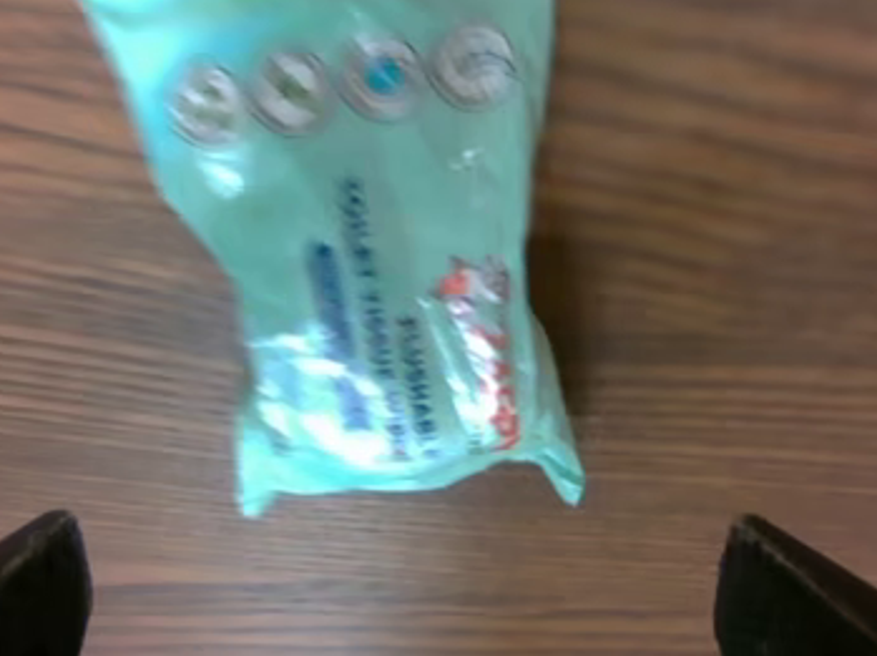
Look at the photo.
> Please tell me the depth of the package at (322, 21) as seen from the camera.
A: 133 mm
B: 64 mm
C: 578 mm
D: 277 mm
A
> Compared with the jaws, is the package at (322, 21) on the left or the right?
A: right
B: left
B
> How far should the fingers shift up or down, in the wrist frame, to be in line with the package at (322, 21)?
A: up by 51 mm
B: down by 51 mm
A
